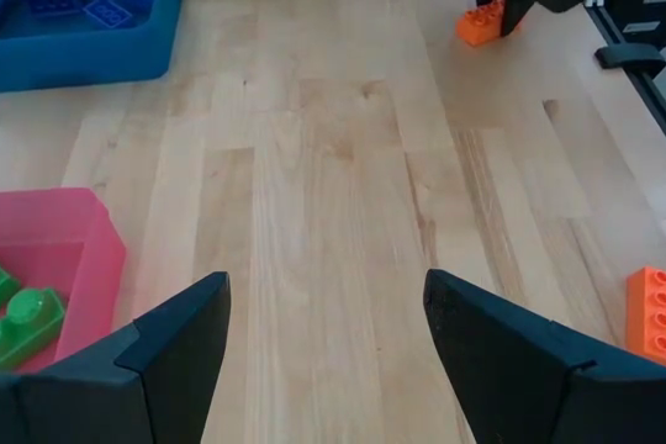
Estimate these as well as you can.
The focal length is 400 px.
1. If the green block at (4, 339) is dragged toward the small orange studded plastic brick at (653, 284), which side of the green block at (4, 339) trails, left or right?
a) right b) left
b
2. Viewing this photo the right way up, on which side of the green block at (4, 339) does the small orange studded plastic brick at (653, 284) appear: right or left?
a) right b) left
a
